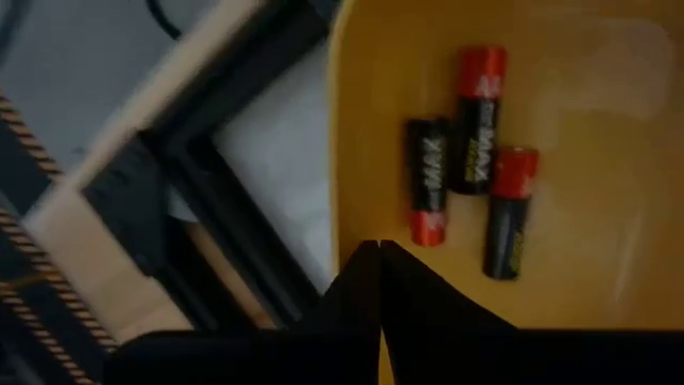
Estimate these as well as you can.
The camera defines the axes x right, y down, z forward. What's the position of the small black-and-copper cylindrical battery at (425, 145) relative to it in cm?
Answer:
[2.8, -1.7, 12.1]
